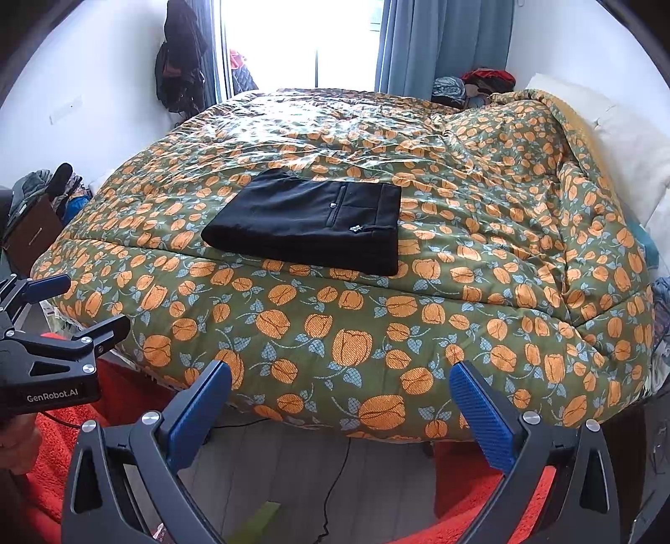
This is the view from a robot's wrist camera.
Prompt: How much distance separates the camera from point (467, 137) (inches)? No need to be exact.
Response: 32 in

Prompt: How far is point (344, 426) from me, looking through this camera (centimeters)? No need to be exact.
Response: 27 cm

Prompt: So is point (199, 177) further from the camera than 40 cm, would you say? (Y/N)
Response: Y

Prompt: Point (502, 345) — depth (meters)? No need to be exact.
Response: 0.29 m

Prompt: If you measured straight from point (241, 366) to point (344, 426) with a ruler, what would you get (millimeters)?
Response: 139 mm

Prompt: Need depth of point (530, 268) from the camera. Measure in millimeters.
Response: 392 mm

